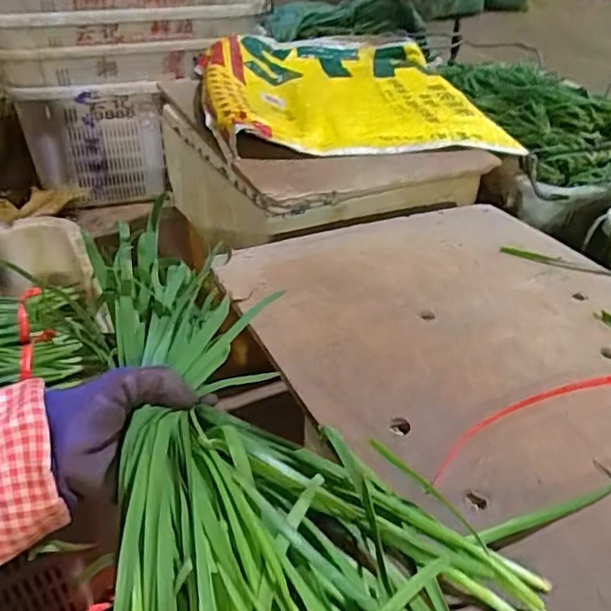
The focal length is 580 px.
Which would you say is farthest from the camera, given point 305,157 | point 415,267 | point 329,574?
point 305,157

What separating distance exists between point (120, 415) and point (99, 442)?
21mm

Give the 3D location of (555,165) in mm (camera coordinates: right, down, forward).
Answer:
(487, -272, 1129)

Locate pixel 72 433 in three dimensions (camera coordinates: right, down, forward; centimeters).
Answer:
(-15.7, 8.6, 39.1)

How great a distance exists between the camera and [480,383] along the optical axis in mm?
616

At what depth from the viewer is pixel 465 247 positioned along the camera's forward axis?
0.854 m

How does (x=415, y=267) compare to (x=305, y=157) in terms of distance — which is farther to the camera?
(x=305, y=157)

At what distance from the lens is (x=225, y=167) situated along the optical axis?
997 mm

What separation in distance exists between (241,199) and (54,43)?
0.739 meters

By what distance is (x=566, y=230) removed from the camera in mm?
1146

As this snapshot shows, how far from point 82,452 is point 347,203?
66.3 cm

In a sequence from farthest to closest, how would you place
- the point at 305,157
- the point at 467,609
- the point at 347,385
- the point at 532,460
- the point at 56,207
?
the point at 56,207 > the point at 305,157 > the point at 347,385 > the point at 532,460 > the point at 467,609

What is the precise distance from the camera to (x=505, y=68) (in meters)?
1.621

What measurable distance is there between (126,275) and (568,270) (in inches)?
25.04

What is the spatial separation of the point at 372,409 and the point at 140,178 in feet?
4.204

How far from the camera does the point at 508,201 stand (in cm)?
118.1

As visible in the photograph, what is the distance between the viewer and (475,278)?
78.6 centimetres

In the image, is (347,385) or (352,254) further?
(352,254)

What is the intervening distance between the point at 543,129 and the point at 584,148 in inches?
3.43

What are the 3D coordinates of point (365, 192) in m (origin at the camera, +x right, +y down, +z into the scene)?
(0.099, -0.185, 0.944)

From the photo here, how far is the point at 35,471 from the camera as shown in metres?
0.363

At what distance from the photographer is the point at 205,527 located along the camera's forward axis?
0.333m
